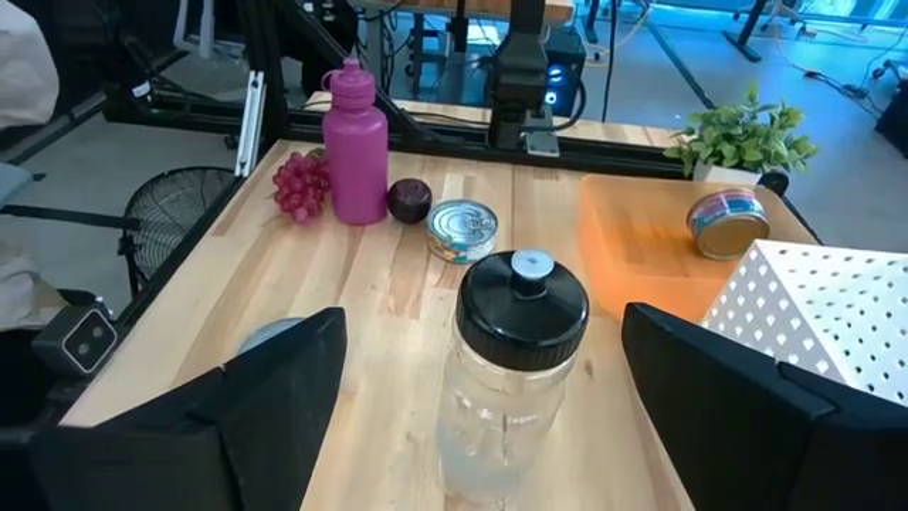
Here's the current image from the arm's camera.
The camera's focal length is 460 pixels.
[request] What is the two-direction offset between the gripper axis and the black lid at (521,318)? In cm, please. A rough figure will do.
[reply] Right 2 cm; down 5 cm.
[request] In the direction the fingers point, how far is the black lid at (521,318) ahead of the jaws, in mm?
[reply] 96 mm.
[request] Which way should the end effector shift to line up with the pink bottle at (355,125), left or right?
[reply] Left.
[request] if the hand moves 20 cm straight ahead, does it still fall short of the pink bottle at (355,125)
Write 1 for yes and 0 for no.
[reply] 1
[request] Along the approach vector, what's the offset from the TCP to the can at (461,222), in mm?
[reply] 432 mm.
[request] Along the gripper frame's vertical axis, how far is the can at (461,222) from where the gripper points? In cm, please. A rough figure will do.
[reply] Down 11 cm.
